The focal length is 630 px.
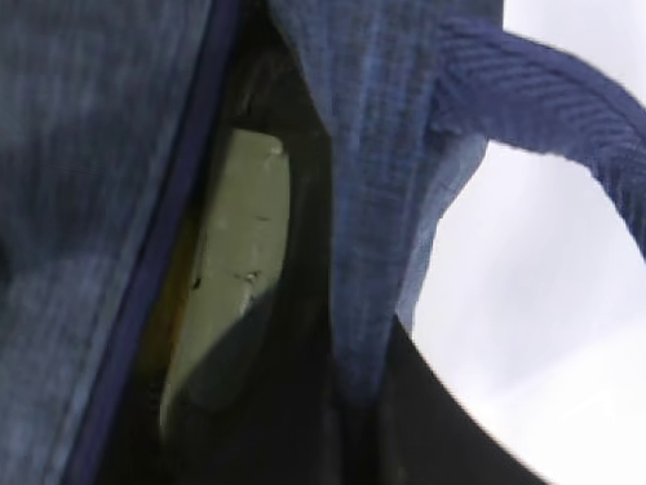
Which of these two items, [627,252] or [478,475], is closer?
[478,475]

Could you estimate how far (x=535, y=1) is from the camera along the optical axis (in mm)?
291

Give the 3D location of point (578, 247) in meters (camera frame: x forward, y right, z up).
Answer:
(0.300, 0.123, -0.003)

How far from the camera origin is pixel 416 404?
8.5 cm

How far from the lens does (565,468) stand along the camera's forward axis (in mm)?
304

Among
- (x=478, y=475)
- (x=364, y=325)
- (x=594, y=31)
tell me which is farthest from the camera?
(x=594, y=31)

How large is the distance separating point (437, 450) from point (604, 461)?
0.268 metres

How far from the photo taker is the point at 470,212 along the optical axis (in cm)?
30.2

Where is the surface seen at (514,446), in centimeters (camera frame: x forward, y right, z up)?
(30.5, 9.2, -9.8)

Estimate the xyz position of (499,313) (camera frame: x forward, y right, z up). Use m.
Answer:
(0.304, 0.085, -0.034)

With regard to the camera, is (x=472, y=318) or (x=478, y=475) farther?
(x=472, y=318)

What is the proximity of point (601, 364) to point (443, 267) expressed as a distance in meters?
0.089

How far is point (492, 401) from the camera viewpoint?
0.306m

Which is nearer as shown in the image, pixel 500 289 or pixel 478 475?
pixel 478 475

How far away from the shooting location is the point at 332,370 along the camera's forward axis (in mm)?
95

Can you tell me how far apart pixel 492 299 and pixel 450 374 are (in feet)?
0.136

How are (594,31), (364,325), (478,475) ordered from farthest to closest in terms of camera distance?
(594,31)
(364,325)
(478,475)

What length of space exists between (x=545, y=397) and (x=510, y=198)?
97 millimetres

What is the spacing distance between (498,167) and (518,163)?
0.033 ft

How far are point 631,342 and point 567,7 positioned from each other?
0.163m

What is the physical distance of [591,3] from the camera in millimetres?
292

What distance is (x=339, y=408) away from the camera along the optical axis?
0.088 meters

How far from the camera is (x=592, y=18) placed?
0.293 m
